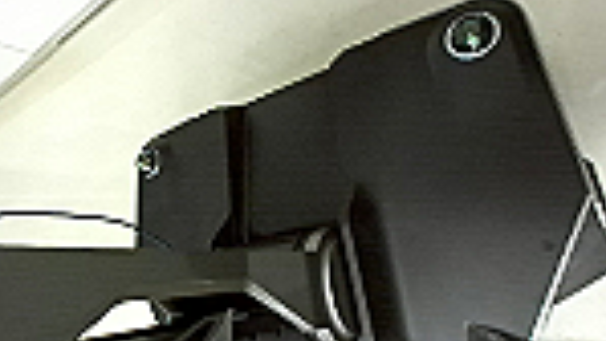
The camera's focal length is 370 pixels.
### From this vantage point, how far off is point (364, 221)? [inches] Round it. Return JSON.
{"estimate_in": 17}

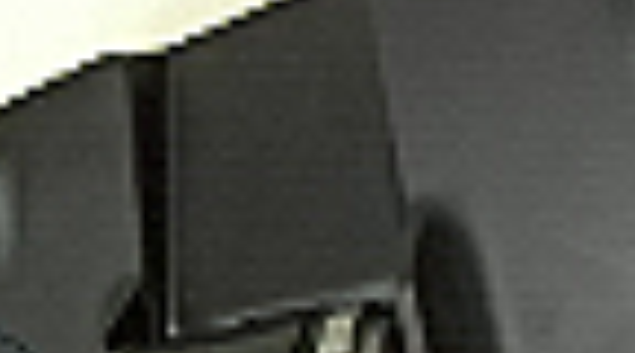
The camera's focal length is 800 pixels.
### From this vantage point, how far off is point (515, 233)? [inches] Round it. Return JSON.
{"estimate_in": 17}

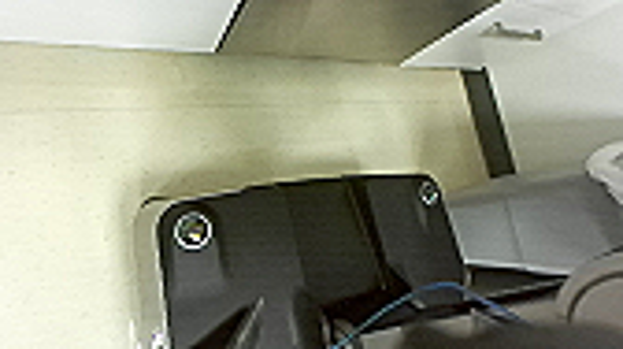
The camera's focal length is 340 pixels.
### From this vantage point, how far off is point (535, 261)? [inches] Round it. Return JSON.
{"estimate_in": 33}

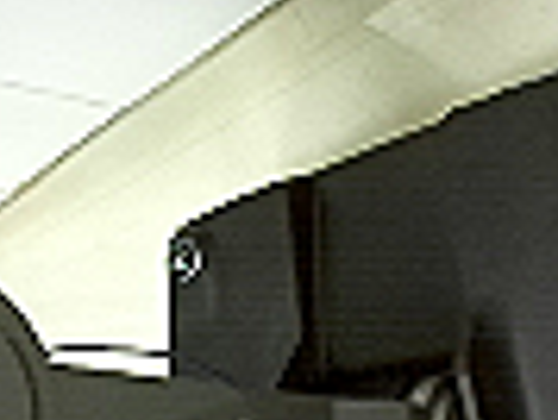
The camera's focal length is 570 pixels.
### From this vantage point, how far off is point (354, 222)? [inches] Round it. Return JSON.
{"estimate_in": 25}

